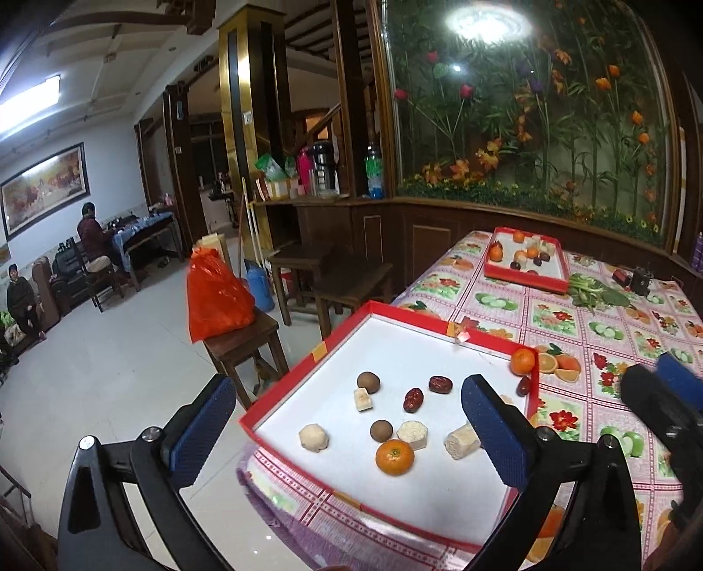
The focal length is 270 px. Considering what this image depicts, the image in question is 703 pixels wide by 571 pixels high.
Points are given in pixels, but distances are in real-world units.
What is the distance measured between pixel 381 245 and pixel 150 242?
3323 millimetres

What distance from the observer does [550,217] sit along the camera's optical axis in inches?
42.29

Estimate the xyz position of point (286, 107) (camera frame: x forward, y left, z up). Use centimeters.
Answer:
(179.6, 51.3, 157.0)

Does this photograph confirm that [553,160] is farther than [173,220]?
No

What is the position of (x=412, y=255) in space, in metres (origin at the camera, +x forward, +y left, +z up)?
(1.607, -0.393, 0.255)

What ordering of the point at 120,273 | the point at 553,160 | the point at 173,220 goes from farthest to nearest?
the point at 173,220 → the point at 120,273 → the point at 553,160

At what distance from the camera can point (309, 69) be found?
3.374 m

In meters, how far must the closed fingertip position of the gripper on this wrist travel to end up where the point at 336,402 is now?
0.174

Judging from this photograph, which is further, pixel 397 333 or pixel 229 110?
pixel 229 110

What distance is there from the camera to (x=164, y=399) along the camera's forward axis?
1207mm

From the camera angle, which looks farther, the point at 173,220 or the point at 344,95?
the point at 173,220

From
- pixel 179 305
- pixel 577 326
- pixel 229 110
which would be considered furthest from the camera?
pixel 179 305

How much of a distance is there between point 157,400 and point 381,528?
1590 millimetres

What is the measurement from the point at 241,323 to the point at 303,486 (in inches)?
31.85

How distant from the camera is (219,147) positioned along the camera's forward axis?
4.554 meters

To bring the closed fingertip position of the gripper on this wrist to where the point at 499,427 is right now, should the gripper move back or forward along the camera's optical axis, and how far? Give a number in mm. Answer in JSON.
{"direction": "back", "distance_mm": 59}

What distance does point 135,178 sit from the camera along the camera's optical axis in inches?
128.56

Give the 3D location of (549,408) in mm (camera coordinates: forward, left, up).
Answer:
(240, -243, -134)

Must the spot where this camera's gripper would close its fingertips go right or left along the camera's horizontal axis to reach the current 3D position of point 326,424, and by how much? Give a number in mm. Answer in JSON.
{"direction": "left", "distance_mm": 23}

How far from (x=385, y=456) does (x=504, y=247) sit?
0.665 m

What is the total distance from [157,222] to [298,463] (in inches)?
146.63

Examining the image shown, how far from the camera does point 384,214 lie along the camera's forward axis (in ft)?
5.086

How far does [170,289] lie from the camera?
252.8 cm

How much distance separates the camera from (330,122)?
1711mm

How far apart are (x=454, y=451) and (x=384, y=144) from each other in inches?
60.83

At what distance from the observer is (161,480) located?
0.045 m

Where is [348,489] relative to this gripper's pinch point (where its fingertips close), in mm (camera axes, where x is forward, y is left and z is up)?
(64, 0, -134)
